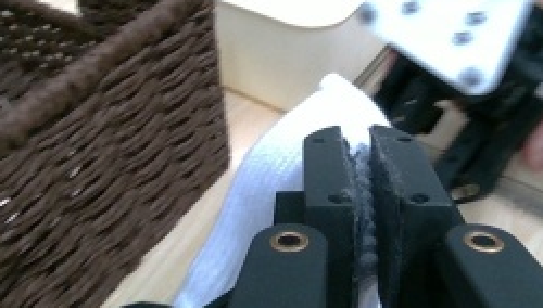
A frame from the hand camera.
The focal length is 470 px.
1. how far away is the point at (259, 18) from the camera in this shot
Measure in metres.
About 0.273 m.
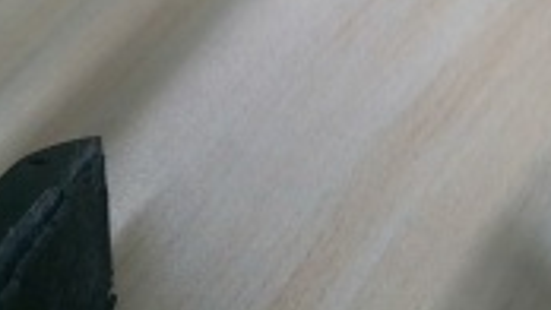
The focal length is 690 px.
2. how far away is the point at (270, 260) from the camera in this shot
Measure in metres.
About 0.110 m.
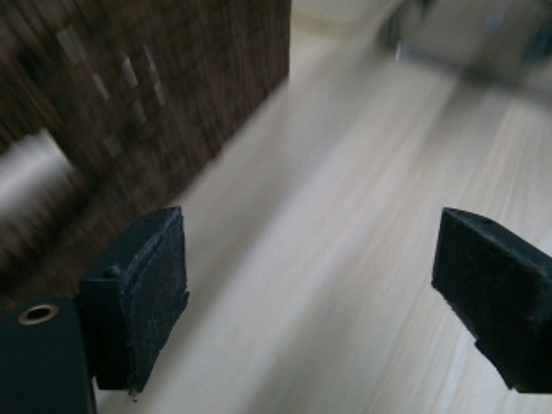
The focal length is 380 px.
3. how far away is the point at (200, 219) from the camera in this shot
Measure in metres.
About 0.191 m.
